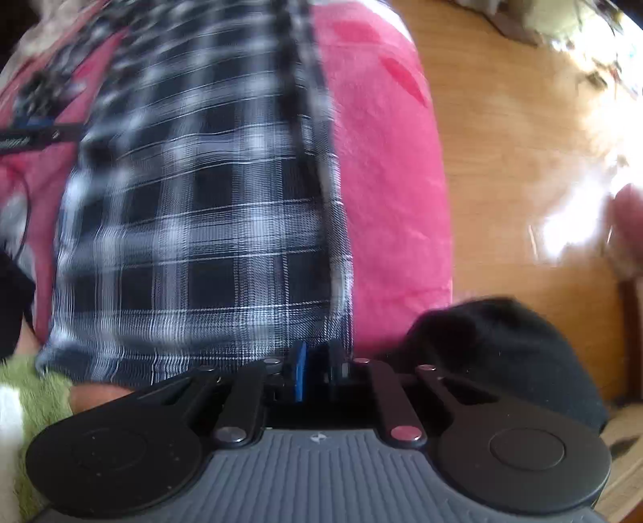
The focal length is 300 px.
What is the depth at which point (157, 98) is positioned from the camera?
204 millimetres

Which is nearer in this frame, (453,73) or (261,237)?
(261,237)

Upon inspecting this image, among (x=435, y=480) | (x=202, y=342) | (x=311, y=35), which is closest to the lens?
(x=435, y=480)

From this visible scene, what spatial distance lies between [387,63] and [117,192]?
253 mm

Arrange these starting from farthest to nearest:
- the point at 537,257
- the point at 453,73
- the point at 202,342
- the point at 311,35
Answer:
1. the point at 453,73
2. the point at 537,257
3. the point at 311,35
4. the point at 202,342

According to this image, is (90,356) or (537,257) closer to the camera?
(90,356)

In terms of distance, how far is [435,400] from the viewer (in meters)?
0.069

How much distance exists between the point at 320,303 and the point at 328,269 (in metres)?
0.020

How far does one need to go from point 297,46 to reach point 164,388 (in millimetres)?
272

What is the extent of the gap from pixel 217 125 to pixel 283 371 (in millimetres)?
183

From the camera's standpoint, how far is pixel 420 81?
230mm

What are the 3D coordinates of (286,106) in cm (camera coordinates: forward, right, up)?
(19.3, -2.5, 12.3)

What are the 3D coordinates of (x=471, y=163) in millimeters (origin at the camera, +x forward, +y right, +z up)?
(735, 427, 316)

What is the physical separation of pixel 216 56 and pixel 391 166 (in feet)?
0.648

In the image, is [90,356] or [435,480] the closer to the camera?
[435,480]

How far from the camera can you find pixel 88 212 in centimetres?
18.3

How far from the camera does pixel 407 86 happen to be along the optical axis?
0.217 meters

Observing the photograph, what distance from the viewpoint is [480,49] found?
87.0 cm

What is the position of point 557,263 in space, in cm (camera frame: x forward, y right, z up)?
(67.6, 68.9, 3.5)

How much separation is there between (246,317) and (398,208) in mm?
119

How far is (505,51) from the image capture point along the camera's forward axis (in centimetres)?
87.6

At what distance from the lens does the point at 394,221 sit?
18.9 cm

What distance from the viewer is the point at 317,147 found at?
185mm
